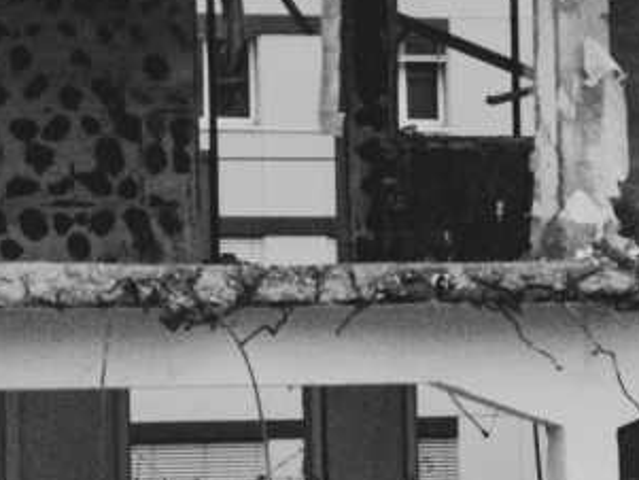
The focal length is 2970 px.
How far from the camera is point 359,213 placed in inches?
761

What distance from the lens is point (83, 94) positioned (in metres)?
18.8

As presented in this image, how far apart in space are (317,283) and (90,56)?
3.67m

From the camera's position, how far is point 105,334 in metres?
15.8

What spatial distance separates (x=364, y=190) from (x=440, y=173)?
22.4 inches

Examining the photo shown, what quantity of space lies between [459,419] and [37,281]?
20.2 ft

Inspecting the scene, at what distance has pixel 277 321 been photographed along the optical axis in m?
16.0

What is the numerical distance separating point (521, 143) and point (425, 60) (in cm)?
1347

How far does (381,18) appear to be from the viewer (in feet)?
63.6

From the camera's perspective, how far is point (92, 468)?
19.1m

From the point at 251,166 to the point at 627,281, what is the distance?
54.2 feet

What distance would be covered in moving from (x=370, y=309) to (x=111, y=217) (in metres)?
3.05

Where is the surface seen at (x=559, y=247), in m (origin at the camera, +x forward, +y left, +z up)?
(16.60, -1.34, -0.04)

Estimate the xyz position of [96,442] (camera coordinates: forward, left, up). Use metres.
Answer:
(19.05, 1.43, -1.30)

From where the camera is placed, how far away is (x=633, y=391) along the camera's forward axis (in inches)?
650

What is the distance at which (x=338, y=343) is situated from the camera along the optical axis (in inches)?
637

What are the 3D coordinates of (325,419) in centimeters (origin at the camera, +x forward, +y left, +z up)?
(1940, -4, -117)

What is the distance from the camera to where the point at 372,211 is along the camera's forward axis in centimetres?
1934
